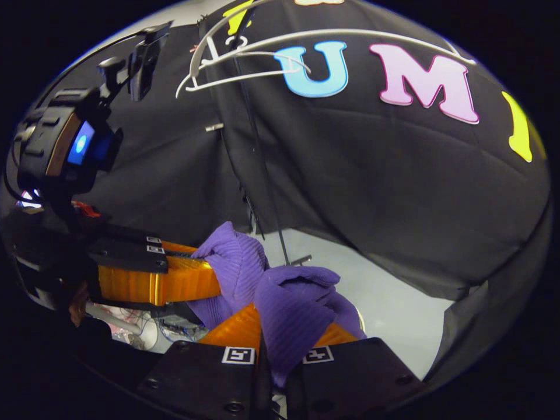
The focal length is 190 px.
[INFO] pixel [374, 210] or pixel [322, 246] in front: Pixel [374, 210].
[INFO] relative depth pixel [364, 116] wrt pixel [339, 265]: -53 centimetres.
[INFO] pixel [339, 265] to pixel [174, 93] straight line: 145 centimetres.
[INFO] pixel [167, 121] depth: 75 centimetres.
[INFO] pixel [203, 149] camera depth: 94 centimetres.
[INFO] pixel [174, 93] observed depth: 67 centimetres.
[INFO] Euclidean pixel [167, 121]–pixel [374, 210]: 114 centimetres.
